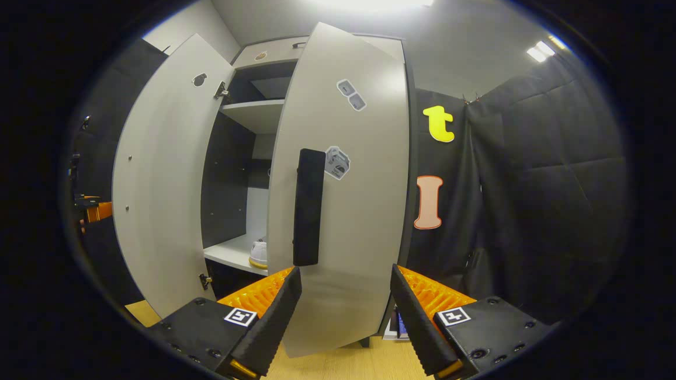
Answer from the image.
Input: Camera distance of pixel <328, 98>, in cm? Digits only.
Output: 29.1
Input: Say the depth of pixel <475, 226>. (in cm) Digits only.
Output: 84.2
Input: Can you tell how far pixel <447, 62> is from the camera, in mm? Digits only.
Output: 951
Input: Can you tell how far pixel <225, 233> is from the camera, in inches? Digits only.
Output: 20.1
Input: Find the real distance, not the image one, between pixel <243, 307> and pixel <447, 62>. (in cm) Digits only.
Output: 177.3
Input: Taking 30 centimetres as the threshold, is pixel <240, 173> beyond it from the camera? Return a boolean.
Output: True
